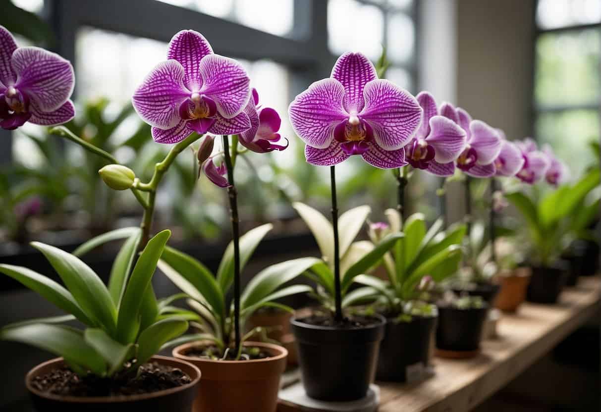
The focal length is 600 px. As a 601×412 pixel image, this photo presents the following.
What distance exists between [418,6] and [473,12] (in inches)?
14.7

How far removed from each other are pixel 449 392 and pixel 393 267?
10.2 inches

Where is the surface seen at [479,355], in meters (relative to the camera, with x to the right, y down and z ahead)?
(0.41, 0.34, 1.37)

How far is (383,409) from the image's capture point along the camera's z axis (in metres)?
1.00

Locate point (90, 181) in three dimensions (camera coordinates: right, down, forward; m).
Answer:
(-0.69, -0.08, 1.97)

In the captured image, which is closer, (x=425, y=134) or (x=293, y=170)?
(x=425, y=134)

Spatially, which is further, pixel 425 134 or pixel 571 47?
pixel 571 47

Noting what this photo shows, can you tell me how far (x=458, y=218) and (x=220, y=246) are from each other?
2170 millimetres

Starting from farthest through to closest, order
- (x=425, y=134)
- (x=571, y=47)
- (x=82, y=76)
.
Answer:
1. (x=571, y=47)
2. (x=82, y=76)
3. (x=425, y=134)

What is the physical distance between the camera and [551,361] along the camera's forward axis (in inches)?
106

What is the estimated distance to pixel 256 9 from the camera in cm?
281

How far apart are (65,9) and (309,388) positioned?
1.57 metres

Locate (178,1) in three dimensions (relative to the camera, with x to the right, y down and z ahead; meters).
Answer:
(-0.47, -0.79, 2.32)

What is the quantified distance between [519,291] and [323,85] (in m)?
1.35

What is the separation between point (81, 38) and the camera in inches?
87.2

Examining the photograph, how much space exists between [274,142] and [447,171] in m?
0.30

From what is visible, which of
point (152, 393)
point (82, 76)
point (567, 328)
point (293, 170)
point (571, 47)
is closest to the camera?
point (152, 393)

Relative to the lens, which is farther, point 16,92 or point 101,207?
point 101,207

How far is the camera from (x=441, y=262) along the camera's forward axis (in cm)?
118

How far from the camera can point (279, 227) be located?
256 cm

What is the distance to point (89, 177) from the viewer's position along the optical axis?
6.46ft

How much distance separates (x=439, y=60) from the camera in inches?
157

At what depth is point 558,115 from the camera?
13.8 feet
